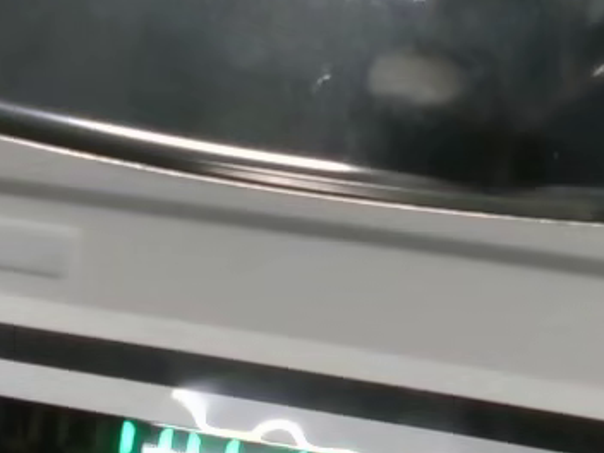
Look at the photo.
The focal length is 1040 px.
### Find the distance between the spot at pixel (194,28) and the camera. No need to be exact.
165 millimetres.

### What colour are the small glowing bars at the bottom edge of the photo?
The glowing bars are green.

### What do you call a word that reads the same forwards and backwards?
A palindrome

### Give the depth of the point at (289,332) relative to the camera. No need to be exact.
170 millimetres.

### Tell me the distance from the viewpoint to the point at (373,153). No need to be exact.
156 millimetres.

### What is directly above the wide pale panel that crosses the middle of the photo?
A dark, shiny surface

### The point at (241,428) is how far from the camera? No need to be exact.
172 millimetres.

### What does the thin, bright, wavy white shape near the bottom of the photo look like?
It looks like a glare or reflection of light.

